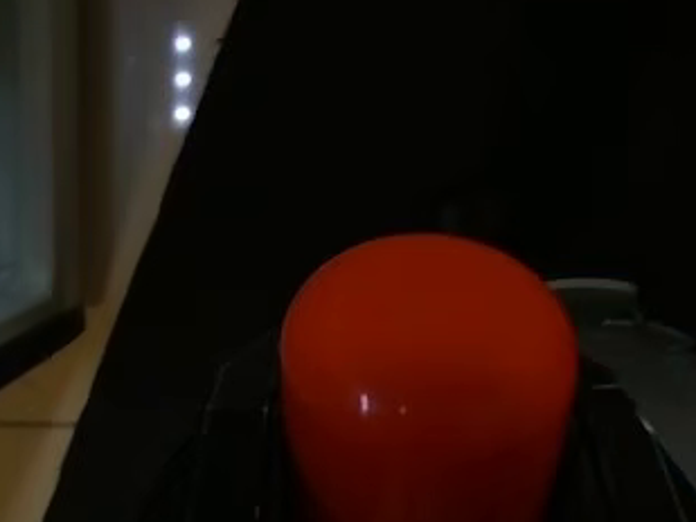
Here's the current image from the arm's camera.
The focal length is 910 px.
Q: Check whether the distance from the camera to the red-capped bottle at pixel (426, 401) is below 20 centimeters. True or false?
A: true
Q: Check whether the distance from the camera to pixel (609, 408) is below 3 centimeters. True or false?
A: false
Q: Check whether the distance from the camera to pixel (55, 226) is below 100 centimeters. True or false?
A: true
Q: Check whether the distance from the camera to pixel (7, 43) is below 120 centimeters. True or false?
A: true
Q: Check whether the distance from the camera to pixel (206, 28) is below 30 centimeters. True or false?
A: false
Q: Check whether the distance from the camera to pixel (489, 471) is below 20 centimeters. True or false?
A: true
